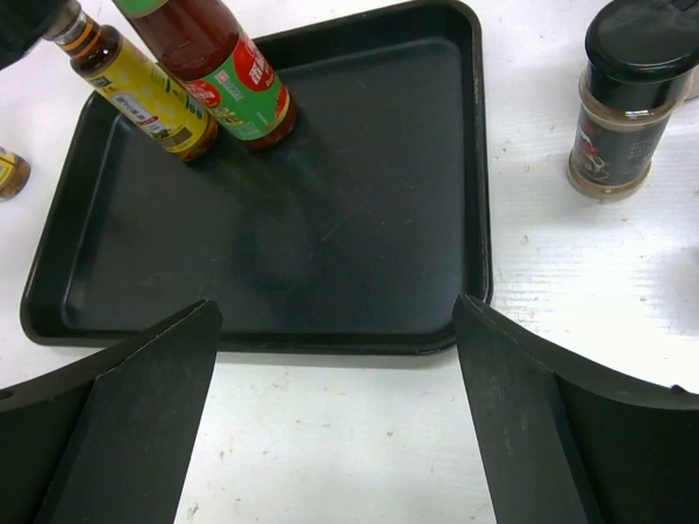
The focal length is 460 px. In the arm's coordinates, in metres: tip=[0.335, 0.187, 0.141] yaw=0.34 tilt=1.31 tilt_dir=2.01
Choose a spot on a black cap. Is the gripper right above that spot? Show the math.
Black cap: at (655, 33)
Where the gripper would land: (419, 367)
Offset right in the image ≈ 0.117 m
Offset up in the image ≈ 0.091 m
Image right, in the arm's axes = (cos(yaw), sin(yaw)) = (cos(0.34), sin(0.34)) = (0.943, 0.333)
Image up, in the arm's axes = (-sin(yaw), cos(yaw)) = (-0.333, 0.943)
Move = offset right * image right + offset up * image up = 0.117 * (0.943, 0.333) + 0.091 * (-0.333, 0.943) = (0.080, 0.125) m
New position = tip + move = (0.335, 0.187) + (0.080, 0.125) = (0.415, 0.312) m
Distance to move = sqrt(0.080^2 + 0.125^2) = 0.148 m
Lined up (within 0.02 m)? 0.148 >= 0.02, so no
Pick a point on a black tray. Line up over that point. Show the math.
Black tray: at (337, 242)
Where the gripper would land: (419, 367)
Offset right in the image ≈ -0.045 m
Offset up in the image ≈ 0.082 m
Image right, in the arm's axes = (cos(yaw), sin(yaw)) = (cos(0.34), sin(0.34)) = (0.943, 0.333)
Image up, in the arm's axes = (-sin(yaw), cos(yaw)) = (-0.333, 0.943)
Move = offset right * image right + offset up * image up = -0.045 * (0.943, 0.333) + 0.082 * (-0.333, 0.943) = (-0.070, 0.062) m
New position = tip + move = (0.335, 0.187) + (-0.070, 0.062) = (0.265, 0.249) m
Distance to move = sqrt((-0.070)^2 + 0.062^2) = 0.094 m
Already lined up (within 0.02 m)? 0.094 >= 0.02, so no
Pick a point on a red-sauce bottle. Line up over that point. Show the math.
Red-sauce bottle: at (187, 27)
Where the gripper would land: (419, 367)
Offset right in the image ≈ -0.087 m
Offset up in the image ≈ 0.168 m
Image right, in the arm's axes = (cos(yaw), sin(yaw)) = (cos(0.34), sin(0.34)) = (0.943, 0.333)
Image up, in the arm's axes = (-sin(yaw), cos(yaw)) = (-0.333, 0.943)
Move = offset right * image right + offset up * image up = -0.087 * (0.943, 0.333) + 0.168 * (-0.333, 0.943) = (-0.138, 0.129) m
New position = tip + move = (0.335, 0.187) + (-0.138, 0.129) = (0.197, 0.316) m
Distance to move = sqrt((-0.138)^2 + 0.129^2) = 0.189 m
Already lined up (within 0.02 m)? 0.189 >= 0.02, so no
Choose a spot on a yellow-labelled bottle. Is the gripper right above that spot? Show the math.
Yellow-labelled bottle: at (4, 172)
Where the gripper would land: (419, 367)
Offset right in the image ≈ -0.363 m
Offset up in the image ≈ 0.194 m
Image right, in the arm's axes = (cos(yaw), sin(yaw)) = (cos(0.34), sin(0.34)) = (0.943, 0.333)
Image up, in the arm's axes = (-sin(yaw), cos(yaw)) = (-0.333, 0.943)
Move = offset right * image right + offset up * image up = -0.363 * (0.943, 0.333) + 0.194 * (-0.333, 0.943) = (-0.407, 0.062) m
New position = tip + move = (0.335, 0.187) + (-0.407, 0.062) = (-0.072, 0.249) m
Distance to move = sqrt((-0.407)^2 + 0.062^2) = 0.412 m
Lined up (within 0.02 m)? 0.412 >= 0.02, so no
